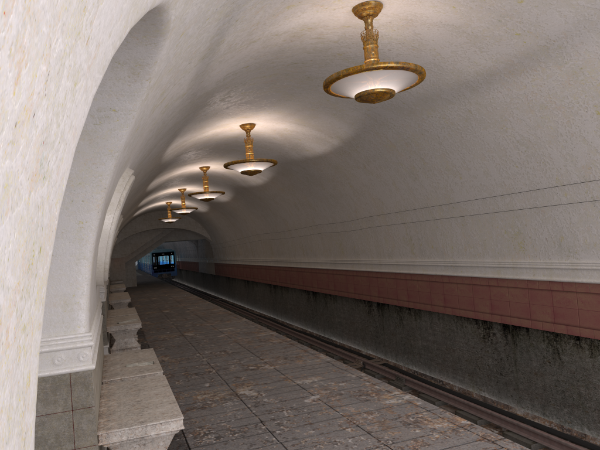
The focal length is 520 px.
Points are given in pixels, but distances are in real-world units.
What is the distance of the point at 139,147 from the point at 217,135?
16.4ft

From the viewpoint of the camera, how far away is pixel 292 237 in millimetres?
16010

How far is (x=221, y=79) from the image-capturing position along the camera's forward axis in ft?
19.7

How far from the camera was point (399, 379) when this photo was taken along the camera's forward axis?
9.43 m

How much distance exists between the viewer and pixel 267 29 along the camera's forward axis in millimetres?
4967

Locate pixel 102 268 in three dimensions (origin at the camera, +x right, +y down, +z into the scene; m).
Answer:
(-1.85, 0.41, 4.87)

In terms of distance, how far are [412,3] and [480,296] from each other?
4836mm

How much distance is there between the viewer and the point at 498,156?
23.0ft

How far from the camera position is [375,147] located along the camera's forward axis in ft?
30.0

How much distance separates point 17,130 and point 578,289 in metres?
7.02

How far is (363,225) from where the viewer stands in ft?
37.8

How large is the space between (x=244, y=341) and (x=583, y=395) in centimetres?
550

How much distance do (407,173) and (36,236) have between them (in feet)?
27.9

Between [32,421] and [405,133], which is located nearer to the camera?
[32,421]

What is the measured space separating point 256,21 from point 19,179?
4211 millimetres

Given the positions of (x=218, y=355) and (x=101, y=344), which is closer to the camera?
(x=101, y=344)

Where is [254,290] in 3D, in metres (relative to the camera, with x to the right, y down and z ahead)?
(-1.94, 2.78, 21.90)

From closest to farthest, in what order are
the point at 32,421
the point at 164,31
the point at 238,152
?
the point at 32,421, the point at 164,31, the point at 238,152

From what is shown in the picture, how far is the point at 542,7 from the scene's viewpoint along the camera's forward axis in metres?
4.77

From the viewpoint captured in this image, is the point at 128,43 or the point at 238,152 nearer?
the point at 128,43

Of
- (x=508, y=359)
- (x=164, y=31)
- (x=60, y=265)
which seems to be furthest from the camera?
(x=508, y=359)

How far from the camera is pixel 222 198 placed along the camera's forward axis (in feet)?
63.9

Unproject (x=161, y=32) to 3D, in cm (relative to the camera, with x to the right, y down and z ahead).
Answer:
(-69, -96, 260)
